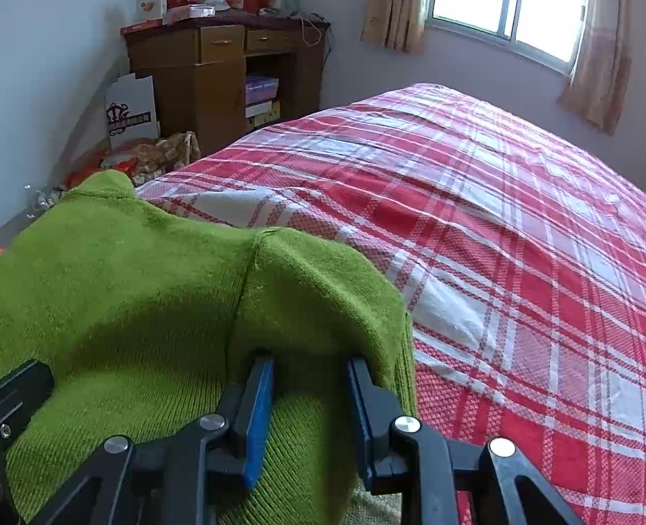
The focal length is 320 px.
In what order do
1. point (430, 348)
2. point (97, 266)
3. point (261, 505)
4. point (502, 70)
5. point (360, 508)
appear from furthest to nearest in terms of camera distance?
point (502, 70)
point (430, 348)
point (97, 266)
point (360, 508)
point (261, 505)

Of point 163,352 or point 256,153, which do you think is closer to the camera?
point 163,352

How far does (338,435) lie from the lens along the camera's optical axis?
95mm

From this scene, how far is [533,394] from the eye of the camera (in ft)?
0.462

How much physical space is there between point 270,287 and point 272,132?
1.073 feet

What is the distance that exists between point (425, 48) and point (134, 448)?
7.135ft

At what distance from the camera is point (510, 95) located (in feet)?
4.921

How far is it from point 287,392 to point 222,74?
1514 millimetres

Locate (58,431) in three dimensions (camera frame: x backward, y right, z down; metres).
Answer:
(-0.067, -0.087, 0.055)

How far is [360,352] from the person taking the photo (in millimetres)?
103

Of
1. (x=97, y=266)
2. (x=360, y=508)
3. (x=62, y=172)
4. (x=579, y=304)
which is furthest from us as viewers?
(x=62, y=172)

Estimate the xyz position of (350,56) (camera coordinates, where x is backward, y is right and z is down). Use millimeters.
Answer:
(-1829, 198, -1387)

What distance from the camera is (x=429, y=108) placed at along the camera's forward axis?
0.615m

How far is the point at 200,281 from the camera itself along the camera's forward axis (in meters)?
0.112

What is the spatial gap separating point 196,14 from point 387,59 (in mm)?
1255

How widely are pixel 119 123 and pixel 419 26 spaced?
1757mm

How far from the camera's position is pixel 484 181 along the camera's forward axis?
327 mm

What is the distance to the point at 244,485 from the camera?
0.194ft

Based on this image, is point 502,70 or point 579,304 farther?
point 502,70

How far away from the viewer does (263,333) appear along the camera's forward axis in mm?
104

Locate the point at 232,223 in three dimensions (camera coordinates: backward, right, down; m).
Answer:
(-0.202, -0.058, -0.026)

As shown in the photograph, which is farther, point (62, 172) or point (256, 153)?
point (62, 172)

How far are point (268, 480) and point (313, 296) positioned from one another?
63 millimetres
